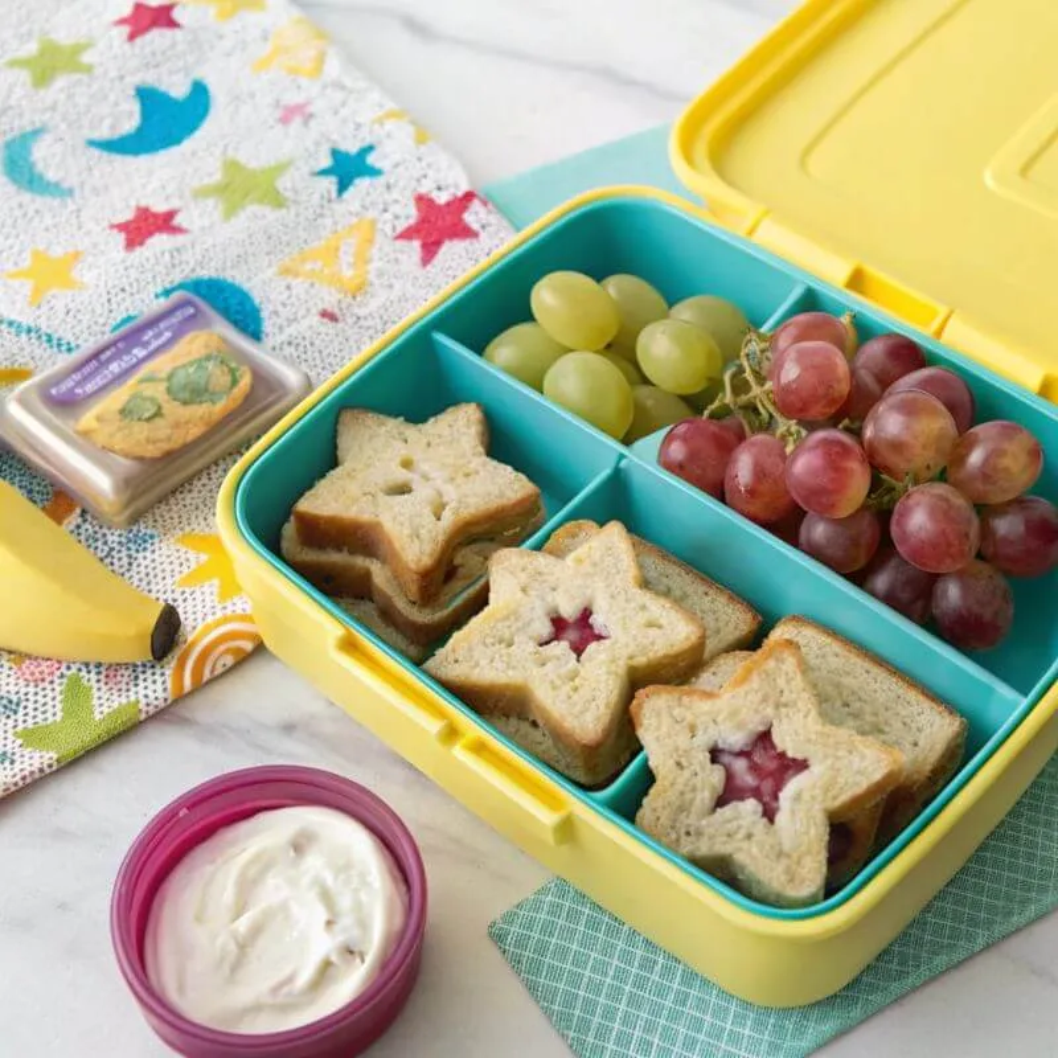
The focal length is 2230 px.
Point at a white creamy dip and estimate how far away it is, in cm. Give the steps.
Position in the image: (275, 922)
Endpoints: (151, 983), (392, 861)
Size in the image = sqrt((392 - 151)^2 + (983 - 861)^2) = 270 px
True size ≈ 5.8 cm
Distance = focal length * true size / size in the image = 2230 * 5.8 / 270 = 47.9 cm
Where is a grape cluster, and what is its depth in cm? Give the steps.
Position in the image: (620, 351)
Endpoints: (491, 343), (737, 359)
Size in the image = sqrt((737 - 491)^2 + (359 - 343)^2) = 247 px
True size ≈ 6.3 cm
Distance = focal length * true size / size in the image = 2230 * 6.3 / 247 = 56.9 cm
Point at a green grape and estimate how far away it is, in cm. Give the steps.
Position in the image: (574, 310)
Endpoints: (534, 286), (615, 333)
Size in the image = sqrt((615 - 534)^2 + (333 - 286)^2) = 94 px
True size ≈ 2.4 cm
Distance = focal length * true size / size in the image = 2230 * 2.4 / 94 = 56.9 cm
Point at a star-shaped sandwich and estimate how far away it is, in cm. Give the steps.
Position in the image: (569, 652)
Endpoints: (479, 710), (661, 597)
Size in the image = sqrt((661 - 479)^2 + (710 - 597)^2) = 214 px
True size ≈ 4.9 cm
Distance = focal length * true size / size in the image = 2230 * 4.9 / 214 = 51.1 cm
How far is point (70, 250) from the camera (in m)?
0.647
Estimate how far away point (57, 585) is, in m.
0.537
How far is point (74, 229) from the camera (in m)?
0.652
